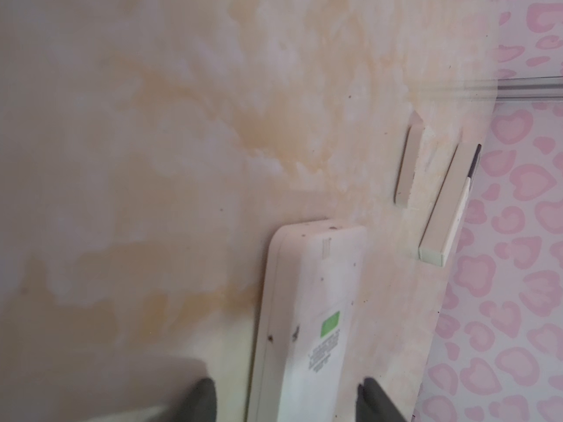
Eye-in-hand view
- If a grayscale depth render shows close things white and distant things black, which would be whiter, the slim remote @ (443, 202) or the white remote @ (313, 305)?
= the white remote
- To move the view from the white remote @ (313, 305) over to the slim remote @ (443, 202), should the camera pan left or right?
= right
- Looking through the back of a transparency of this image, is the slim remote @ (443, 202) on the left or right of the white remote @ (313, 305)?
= left
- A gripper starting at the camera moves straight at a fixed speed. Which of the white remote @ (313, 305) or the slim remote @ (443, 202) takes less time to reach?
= the white remote
